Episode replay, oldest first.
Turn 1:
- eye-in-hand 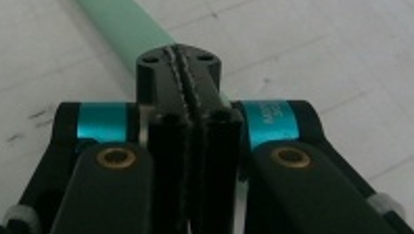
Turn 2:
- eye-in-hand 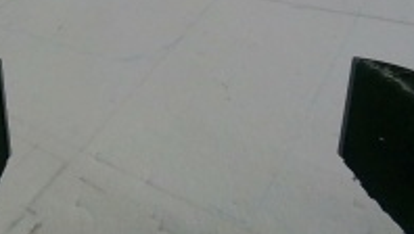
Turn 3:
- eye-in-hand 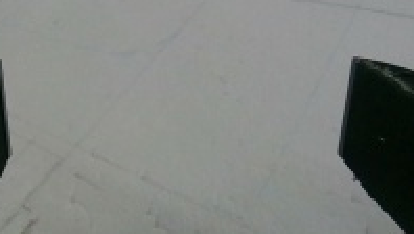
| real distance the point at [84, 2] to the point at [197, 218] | 159 millimeters |
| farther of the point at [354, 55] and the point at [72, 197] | The point at [354, 55] |
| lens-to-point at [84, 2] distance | 257 millimeters |
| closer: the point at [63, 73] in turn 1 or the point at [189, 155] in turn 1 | The point at [189, 155] in turn 1 |
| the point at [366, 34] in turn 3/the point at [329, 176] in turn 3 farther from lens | The point at [366, 34] in turn 3 |
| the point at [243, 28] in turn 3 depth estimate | 221 millimeters |
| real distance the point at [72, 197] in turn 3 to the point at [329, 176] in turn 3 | 89 millimeters |
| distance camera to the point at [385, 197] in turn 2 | 97 millimeters |
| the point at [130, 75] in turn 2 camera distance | 213 millimeters |
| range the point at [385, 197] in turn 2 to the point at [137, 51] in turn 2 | 153 millimeters |
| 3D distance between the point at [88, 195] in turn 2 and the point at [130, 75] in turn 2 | 66 millimeters |
